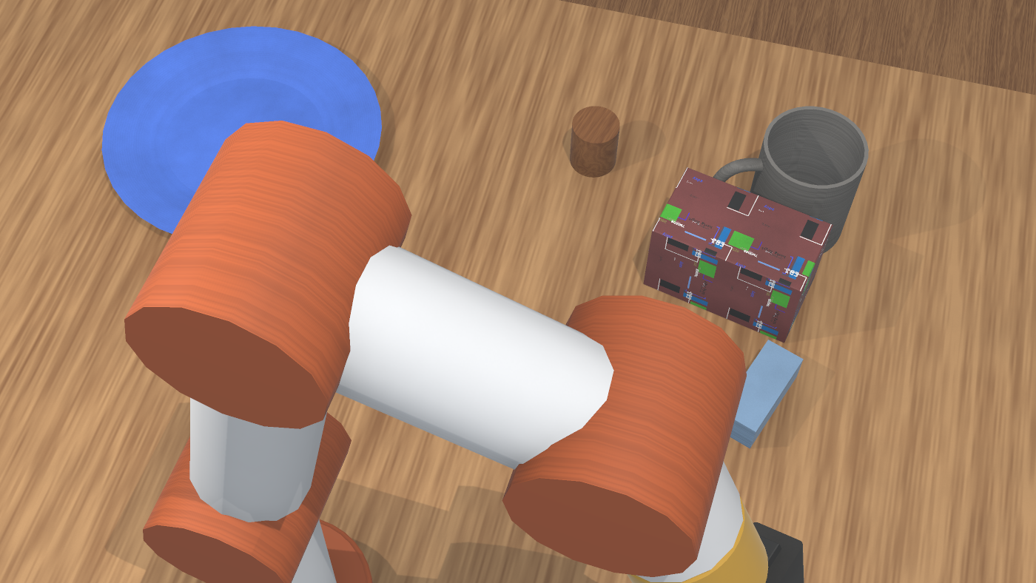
The plate near (x=217, y=99) and the cylinder near (x=594, y=141) sit about 325 mm from each other.
Straight-line distance, the box near (x=735, y=254) to the block near (x=764, y=391): 101 mm.
The box near (x=735, y=254) sits 1005 mm from the camera.
The real-world distance between pixel (x=24, y=389) and pixel (x=560, y=280) is approximately 410 mm.
Pixel (x=772, y=301) is at a depth of 1015 mm.
The camera sees pixel (x=880, y=544) at a depth of 965 mm.
The straight-line distance between pixel (x=693, y=305) and pixel (x=880, y=544) is 227 mm.
In camera coordinates, the cylinder near (x=594, y=141) has a depth of 1096 mm.
